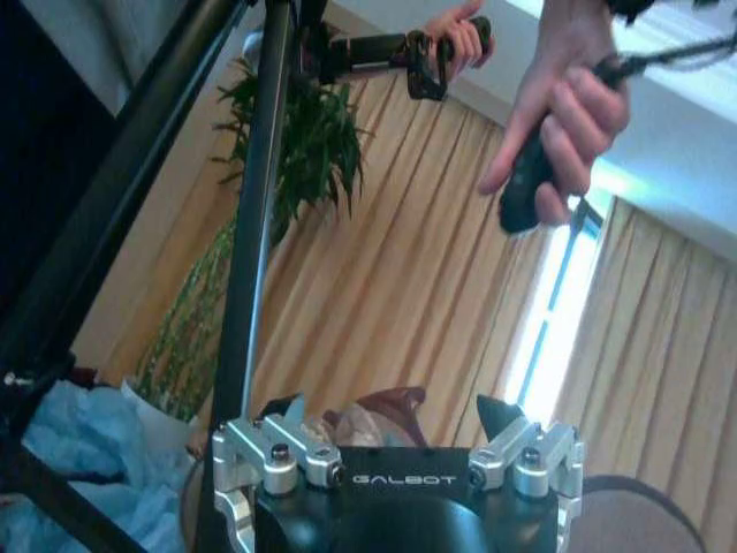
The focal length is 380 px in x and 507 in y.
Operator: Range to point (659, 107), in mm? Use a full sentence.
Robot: From where the picture was taken, point (659, 107) is about 2011 millimeters away.
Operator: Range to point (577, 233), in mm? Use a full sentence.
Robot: From where the picture was taken, point (577, 233) is about 2530 millimeters away.
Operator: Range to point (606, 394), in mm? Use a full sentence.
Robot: From where the picture was taken, point (606, 394) is about 2287 millimeters away.
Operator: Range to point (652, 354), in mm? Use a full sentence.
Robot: From where the picture was taken, point (652, 354) is about 2342 millimeters away.
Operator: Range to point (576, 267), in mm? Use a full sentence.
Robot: From where the picture was taken, point (576, 267) is about 2508 millimeters away.
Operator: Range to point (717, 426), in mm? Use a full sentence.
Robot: From where the picture was taken, point (717, 426) is about 2244 millimeters away.
